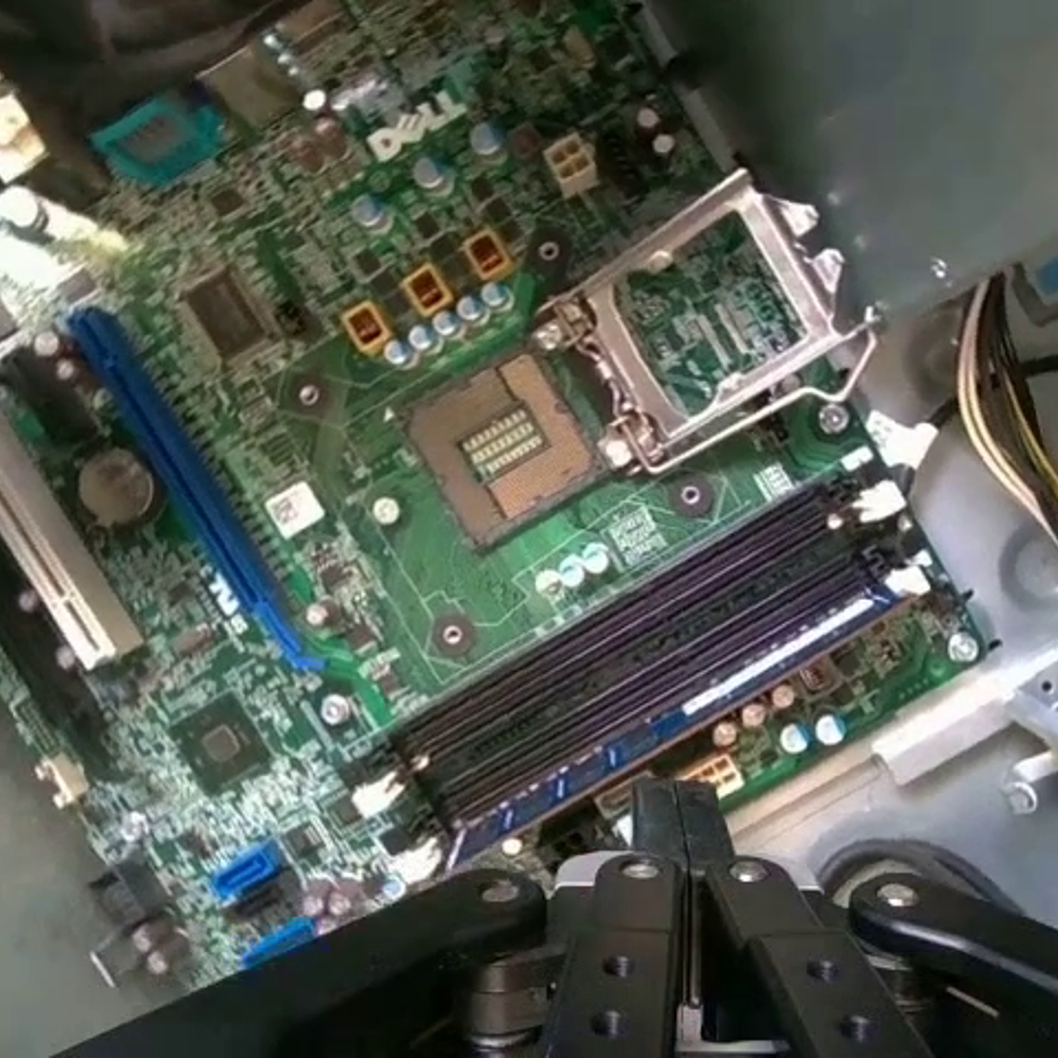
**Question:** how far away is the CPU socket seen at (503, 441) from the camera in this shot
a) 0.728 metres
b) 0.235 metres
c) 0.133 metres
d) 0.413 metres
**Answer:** b

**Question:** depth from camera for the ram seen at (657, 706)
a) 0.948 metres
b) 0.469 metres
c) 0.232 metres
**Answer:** c

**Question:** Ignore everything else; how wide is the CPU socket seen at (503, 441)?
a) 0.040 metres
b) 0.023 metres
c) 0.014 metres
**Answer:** a

